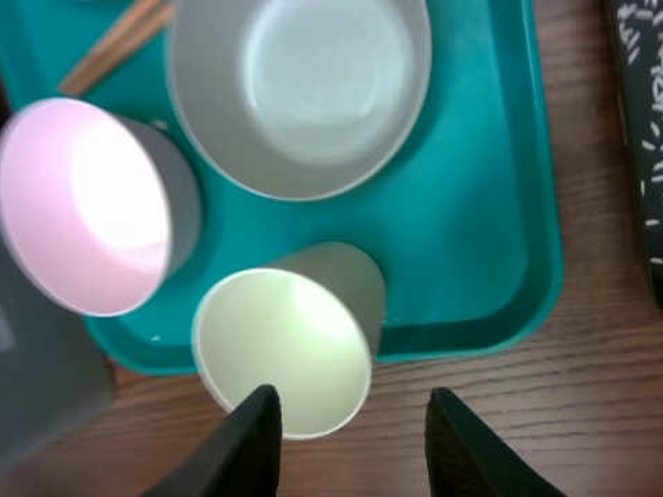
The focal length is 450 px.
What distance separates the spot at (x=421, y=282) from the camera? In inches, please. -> 10
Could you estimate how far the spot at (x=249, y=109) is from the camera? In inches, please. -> 9
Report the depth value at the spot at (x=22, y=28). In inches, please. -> 11
